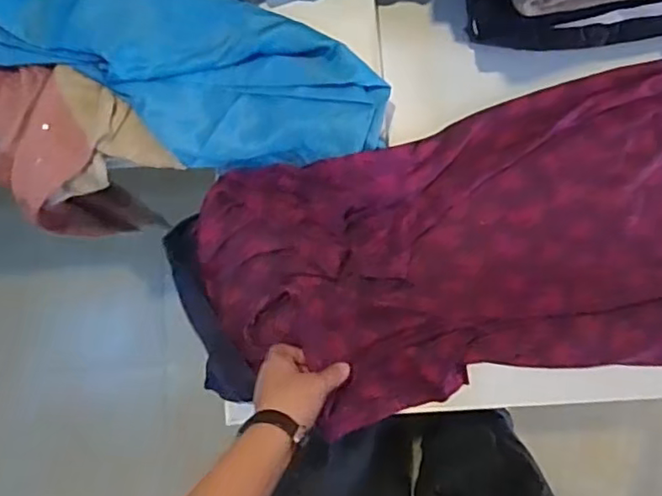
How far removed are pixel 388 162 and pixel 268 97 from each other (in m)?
0.151

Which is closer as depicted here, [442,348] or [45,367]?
[442,348]

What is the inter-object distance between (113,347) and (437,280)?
1.433 meters

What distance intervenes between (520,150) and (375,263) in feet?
0.670

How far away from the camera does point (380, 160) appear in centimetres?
64.7

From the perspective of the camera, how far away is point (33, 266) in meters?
1.767

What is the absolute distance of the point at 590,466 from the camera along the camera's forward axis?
4.264 feet

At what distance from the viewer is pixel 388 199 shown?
2.133ft

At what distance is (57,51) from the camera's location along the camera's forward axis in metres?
0.670

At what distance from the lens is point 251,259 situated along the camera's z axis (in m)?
0.702

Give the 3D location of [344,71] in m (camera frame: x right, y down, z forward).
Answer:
(0.015, -0.189, 0.633)

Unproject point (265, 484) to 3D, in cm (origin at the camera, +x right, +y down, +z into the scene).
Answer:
(-5.2, 19.3, 51.4)

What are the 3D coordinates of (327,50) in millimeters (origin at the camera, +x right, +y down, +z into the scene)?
(-3, -215, 640)

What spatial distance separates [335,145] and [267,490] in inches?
13.69

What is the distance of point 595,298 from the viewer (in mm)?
631

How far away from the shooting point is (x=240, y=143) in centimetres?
66.9

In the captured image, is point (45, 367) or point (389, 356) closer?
point (389, 356)

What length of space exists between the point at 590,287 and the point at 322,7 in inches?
16.93

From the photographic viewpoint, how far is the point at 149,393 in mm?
1904

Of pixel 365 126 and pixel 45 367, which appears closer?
pixel 365 126

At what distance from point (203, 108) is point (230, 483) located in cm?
38.8
